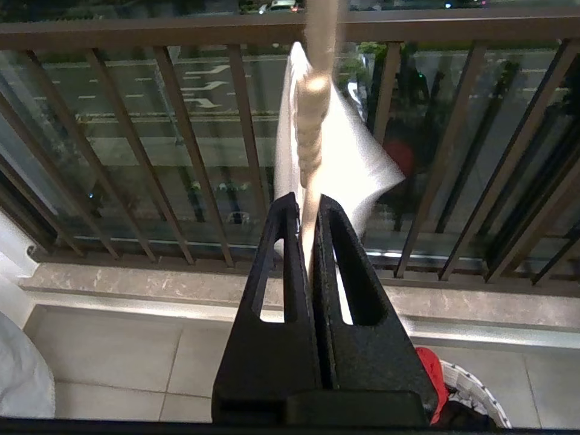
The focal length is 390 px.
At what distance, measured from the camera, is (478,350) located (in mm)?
1287

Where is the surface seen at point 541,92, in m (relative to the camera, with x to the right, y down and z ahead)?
(0.424, -0.211, 0.685)

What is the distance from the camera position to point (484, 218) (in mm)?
974

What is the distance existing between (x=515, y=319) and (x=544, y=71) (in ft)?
2.348

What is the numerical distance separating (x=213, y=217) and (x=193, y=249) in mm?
194

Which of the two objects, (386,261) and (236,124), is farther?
(386,261)

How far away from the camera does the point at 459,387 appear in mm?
979

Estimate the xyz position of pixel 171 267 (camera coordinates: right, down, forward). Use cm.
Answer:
(-38.0, 16.0, 123.2)

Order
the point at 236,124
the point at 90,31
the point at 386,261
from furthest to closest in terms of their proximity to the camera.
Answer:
1. the point at 386,261
2. the point at 236,124
3. the point at 90,31

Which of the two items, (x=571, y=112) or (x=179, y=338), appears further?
(x=179, y=338)

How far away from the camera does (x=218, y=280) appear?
1206 millimetres

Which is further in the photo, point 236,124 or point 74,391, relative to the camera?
point 74,391

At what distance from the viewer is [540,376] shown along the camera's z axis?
1.235m

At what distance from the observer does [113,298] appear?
1317 mm

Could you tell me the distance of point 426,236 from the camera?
3.578 ft

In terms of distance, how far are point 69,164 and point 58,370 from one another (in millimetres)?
736

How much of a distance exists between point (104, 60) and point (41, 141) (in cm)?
34.6

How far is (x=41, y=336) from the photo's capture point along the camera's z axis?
1322mm

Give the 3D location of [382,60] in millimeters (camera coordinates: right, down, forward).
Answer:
(154, -264, 670)

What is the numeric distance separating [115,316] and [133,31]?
1.062 metres

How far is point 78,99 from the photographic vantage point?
791 mm

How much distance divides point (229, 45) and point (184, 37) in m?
0.076

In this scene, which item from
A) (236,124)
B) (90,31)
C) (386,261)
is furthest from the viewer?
(386,261)
